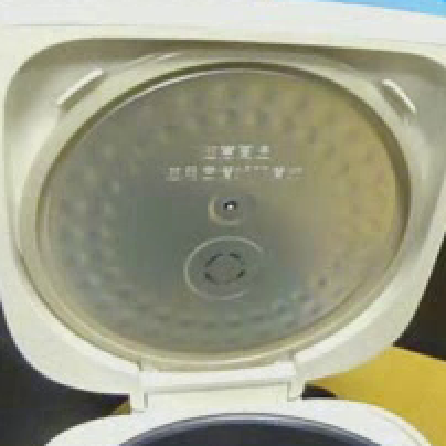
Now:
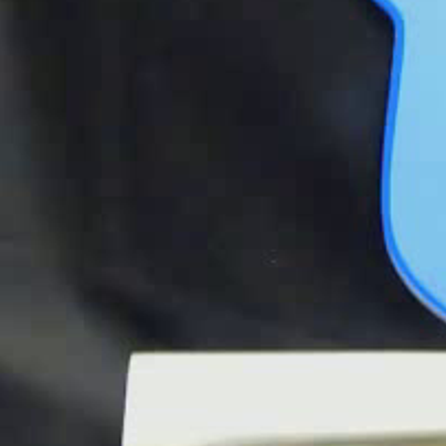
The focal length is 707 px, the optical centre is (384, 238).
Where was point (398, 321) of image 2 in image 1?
hidden
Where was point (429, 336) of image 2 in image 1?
hidden
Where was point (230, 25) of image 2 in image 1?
out of view
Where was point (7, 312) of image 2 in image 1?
out of view
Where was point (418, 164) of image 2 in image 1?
out of view
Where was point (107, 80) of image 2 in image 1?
out of view
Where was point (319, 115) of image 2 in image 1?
out of view
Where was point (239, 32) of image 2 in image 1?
out of view
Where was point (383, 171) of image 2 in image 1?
out of view
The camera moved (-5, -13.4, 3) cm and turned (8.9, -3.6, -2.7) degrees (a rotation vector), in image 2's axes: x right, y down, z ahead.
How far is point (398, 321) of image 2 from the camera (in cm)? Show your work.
In image 1: hidden, so can't triangulate
Estimated depth ≈ 54.3 cm
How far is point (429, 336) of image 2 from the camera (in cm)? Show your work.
In image 1: hidden, so can't triangulate
Estimated depth ≈ 53.7 cm
